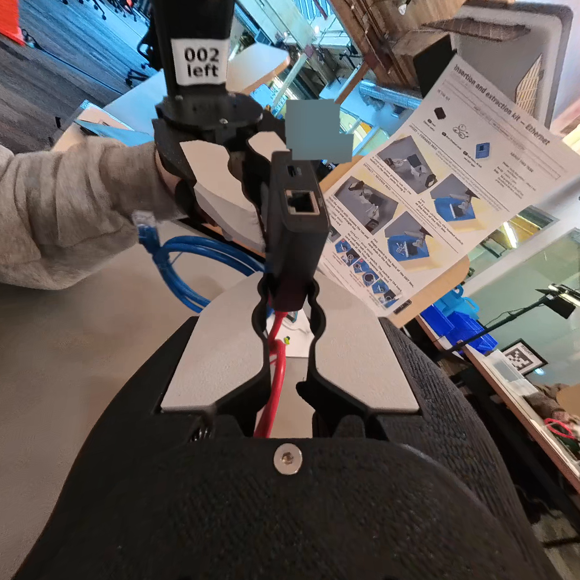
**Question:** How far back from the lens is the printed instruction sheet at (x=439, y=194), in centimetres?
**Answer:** approx. 48.5 cm

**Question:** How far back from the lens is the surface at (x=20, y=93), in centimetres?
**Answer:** approx. 159.4 cm

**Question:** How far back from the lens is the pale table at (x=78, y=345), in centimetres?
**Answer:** approx. 27.5 cm

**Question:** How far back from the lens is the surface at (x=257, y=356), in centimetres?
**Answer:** approx. 7.8 cm

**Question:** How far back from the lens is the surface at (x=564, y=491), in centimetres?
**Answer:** approx. 103.9 cm

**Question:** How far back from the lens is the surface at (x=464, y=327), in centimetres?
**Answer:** approx. 176.8 cm

